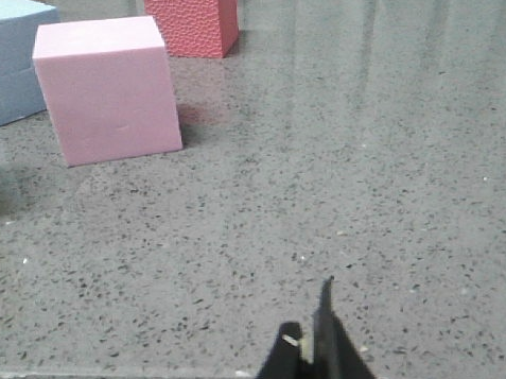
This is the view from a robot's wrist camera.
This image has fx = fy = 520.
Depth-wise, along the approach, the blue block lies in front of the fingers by 23.0 cm.
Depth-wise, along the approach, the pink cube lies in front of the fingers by 17.5 cm.
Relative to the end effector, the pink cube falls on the left.
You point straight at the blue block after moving 18.4 cm left and 4.8 cm up.
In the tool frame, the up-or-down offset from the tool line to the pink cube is 3.9 cm up.
